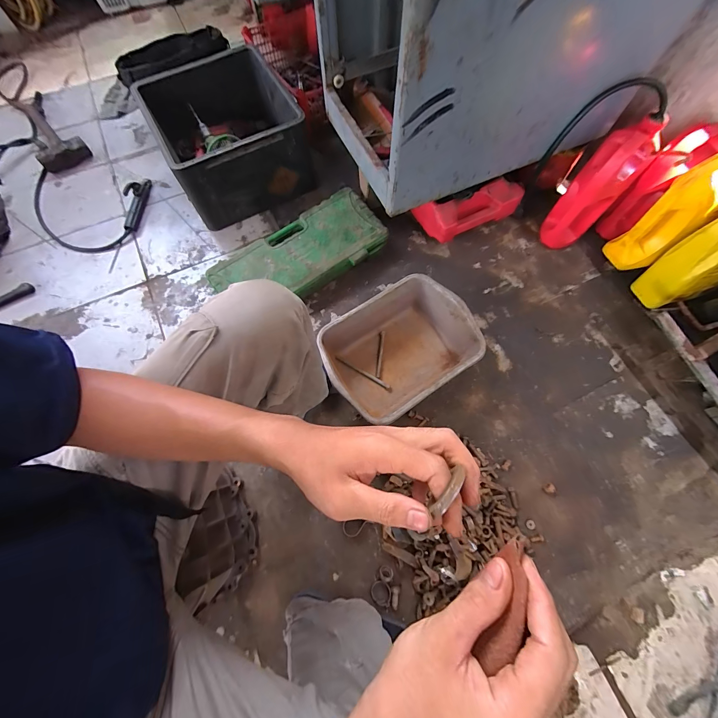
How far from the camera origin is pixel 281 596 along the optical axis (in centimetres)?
64.7

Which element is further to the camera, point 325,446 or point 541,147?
point 541,147

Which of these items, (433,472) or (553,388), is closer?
(433,472)

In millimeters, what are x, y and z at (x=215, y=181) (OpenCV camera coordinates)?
(-380, -472, 836)

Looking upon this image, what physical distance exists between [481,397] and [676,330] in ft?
1.414

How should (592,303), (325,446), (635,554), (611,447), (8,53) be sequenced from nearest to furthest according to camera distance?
1. (325,446)
2. (635,554)
3. (611,447)
4. (592,303)
5. (8,53)

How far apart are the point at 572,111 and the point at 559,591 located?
101.0cm

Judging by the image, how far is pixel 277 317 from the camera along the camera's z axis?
0.345 meters

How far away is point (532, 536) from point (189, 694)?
0.662 m

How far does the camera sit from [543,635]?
0.166 m

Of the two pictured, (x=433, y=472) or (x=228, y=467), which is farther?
(x=228, y=467)

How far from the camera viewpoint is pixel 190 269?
3.007 ft

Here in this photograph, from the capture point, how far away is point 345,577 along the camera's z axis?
657 millimetres

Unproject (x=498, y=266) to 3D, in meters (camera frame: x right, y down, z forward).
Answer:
(0.410, -0.272, 0.923)

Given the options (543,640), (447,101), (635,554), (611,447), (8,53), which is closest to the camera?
(543,640)

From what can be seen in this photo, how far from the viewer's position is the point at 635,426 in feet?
2.496

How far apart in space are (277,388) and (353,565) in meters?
0.490

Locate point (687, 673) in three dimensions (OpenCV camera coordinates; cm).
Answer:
(64.2, 61.5, 61.6)

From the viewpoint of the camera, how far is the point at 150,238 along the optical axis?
950 mm

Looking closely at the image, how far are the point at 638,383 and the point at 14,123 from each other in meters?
2.099

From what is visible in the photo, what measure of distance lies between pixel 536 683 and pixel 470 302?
0.828 meters

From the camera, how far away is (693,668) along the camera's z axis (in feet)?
2.031

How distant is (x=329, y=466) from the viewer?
22.1cm
